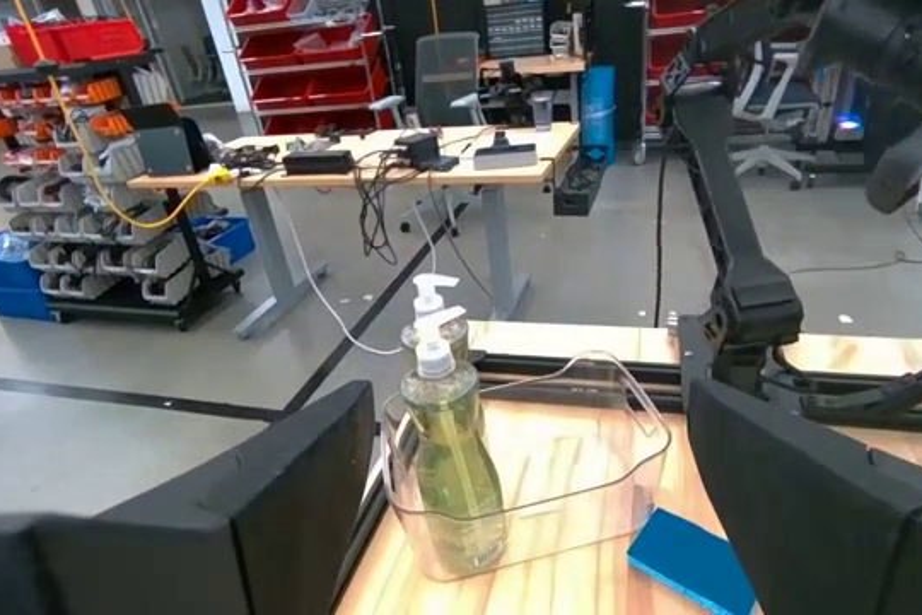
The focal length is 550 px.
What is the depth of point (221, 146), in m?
2.476
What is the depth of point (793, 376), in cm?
63.7
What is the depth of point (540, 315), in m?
2.504
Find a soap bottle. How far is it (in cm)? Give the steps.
Location: (456, 470)
Edge pixels: (417, 450), (483, 437)
Apparent size = √((483 − 417)² + (450 − 437)²) = 67 px
Actual size ≈ 5.5 cm
Depth = focal length × actual size ÷ apparent size = 550 × 5.5 ÷ 67 = 45.1 cm
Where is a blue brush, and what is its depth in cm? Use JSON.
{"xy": [676, 552], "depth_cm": 48.7}
